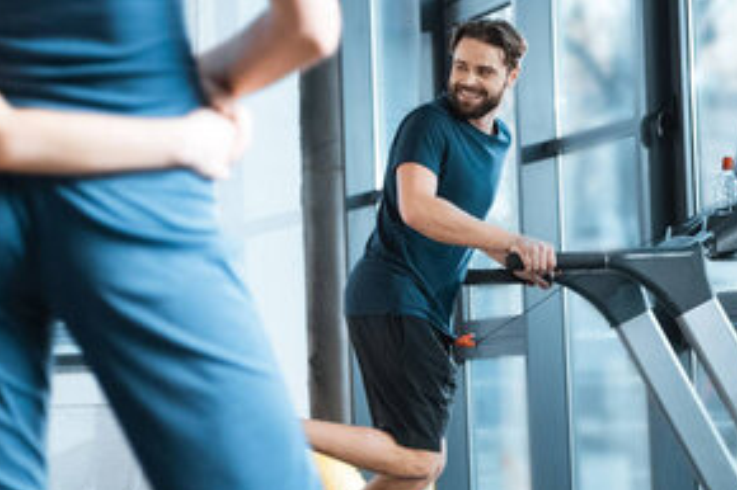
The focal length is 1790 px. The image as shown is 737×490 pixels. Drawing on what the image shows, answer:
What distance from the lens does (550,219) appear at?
5.87m

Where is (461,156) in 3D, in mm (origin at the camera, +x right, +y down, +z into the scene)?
(213, -205, 4133)

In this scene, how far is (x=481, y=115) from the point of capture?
4194 millimetres

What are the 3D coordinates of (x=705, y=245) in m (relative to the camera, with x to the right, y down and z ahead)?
(0.69, 0.00, 3.72)

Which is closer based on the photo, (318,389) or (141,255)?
(141,255)

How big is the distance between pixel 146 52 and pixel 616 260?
2492 millimetres

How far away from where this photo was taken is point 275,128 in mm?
7648

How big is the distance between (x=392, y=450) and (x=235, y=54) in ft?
9.50

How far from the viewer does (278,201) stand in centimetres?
768

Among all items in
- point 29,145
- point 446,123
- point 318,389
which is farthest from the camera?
point 318,389

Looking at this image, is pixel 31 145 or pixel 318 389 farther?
pixel 318 389

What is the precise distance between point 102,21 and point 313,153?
6.35m

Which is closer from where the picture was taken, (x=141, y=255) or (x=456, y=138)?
(x=141, y=255)

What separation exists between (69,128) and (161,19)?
12 cm

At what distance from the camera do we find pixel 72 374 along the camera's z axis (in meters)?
7.46

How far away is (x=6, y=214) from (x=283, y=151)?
21.0 feet

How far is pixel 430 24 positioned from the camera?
269 inches

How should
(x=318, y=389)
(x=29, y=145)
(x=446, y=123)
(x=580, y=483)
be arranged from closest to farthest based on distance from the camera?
1. (x=29, y=145)
2. (x=446, y=123)
3. (x=580, y=483)
4. (x=318, y=389)

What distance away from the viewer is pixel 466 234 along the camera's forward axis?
3920mm

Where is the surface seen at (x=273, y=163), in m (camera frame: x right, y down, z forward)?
(-0.41, -0.35, 7.66)

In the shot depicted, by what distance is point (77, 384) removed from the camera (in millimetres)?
7450

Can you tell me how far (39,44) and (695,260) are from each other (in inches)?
102

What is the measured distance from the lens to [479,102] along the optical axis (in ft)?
13.7
